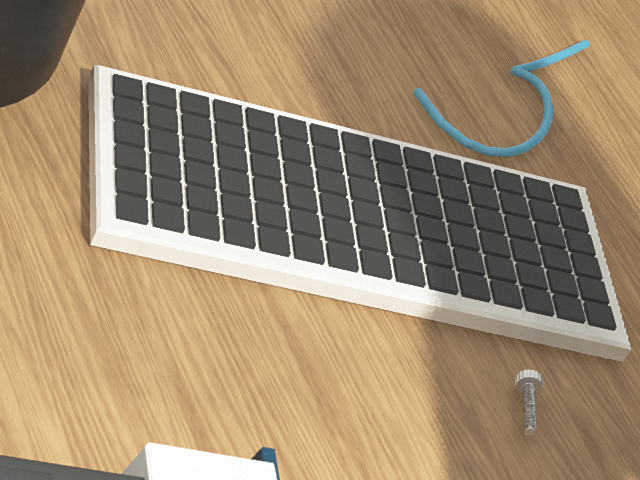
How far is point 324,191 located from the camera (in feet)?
3.40

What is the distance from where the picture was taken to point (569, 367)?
103.5 centimetres

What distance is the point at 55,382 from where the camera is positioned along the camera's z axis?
34.80 inches

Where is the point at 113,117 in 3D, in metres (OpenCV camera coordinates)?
(-0.108, -0.064, 1.014)

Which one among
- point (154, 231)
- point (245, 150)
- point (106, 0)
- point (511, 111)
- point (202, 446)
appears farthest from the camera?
point (511, 111)

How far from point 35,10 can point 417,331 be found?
0.836ft

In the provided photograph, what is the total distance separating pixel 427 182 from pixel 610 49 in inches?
10.67

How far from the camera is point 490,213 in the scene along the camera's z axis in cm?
107.7

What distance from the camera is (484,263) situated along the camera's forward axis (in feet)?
3.44

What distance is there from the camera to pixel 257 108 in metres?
1.07

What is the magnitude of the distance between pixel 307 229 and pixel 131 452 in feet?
0.61

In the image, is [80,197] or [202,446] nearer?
[202,446]

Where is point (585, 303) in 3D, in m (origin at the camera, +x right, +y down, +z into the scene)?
(0.144, 0.034, 1.053)

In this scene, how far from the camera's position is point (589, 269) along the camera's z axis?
107.6 cm

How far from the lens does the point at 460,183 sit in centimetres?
108.6

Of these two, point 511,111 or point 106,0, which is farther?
point 511,111

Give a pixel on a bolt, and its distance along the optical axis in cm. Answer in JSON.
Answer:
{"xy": [529, 389], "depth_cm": 99.5}

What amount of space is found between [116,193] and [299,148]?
12.4cm
